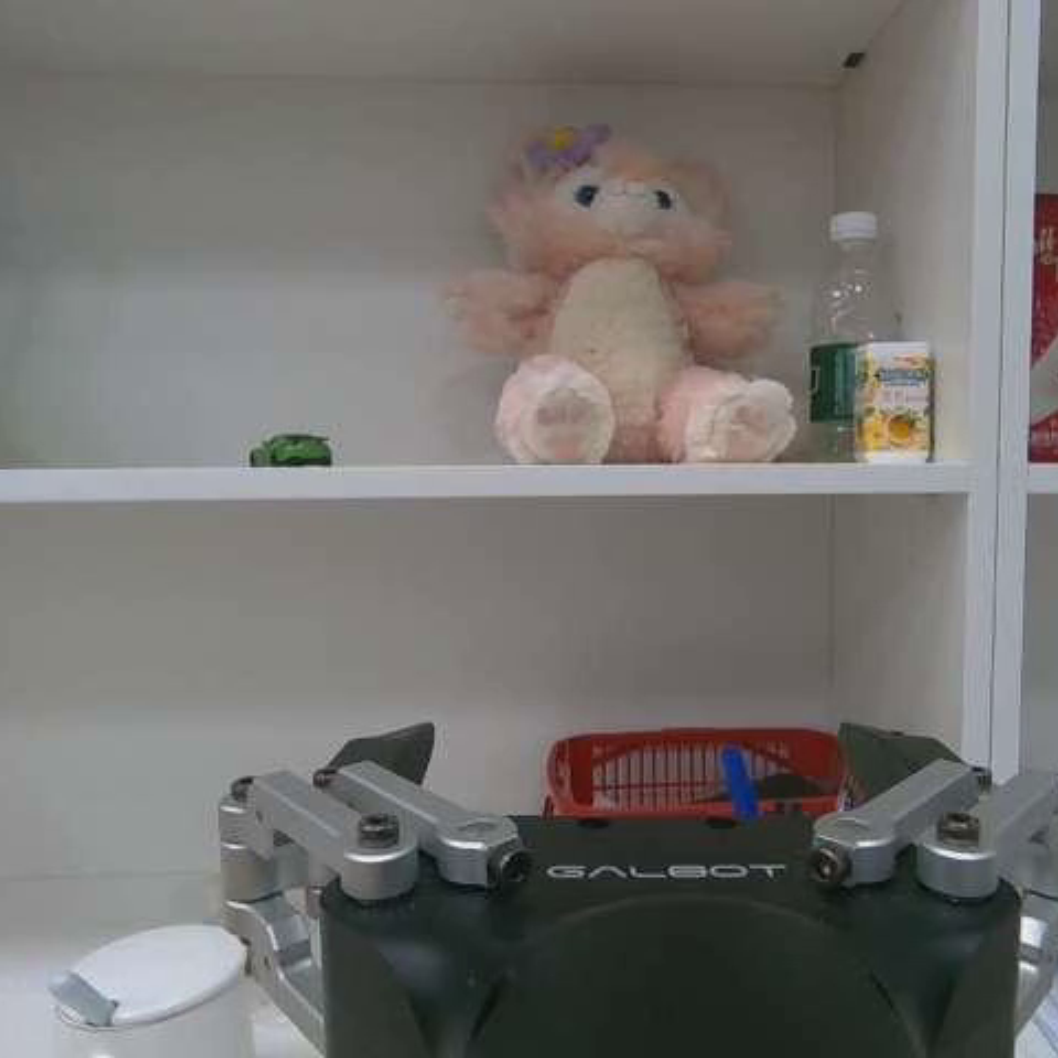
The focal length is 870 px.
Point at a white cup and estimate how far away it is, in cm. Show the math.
Location: (157, 992)
Endpoints: (54, 991), (243, 991)
Size in pixels = 243 - 54 = 189 px
Actual size ≈ 8.5 cm
Distance = focal length × actual size / size in pixels = 870 × 8.5 / 189 = 39.1 cm
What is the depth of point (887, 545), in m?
0.655
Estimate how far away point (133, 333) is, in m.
0.719
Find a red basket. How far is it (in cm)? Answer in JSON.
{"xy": [631, 772], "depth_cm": 76.0}
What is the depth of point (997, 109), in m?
0.515
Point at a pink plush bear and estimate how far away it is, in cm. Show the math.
Location: (613, 318)
Endpoints: (450, 294), (774, 294)
Size in pixels = 774 - 450 = 324 px
Actual size ≈ 23.9 cm
Distance = focal length × actual size / size in pixels = 870 × 23.9 / 324 = 64.2 cm
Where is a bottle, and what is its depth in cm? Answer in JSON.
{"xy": [851, 307], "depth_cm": 61.5}
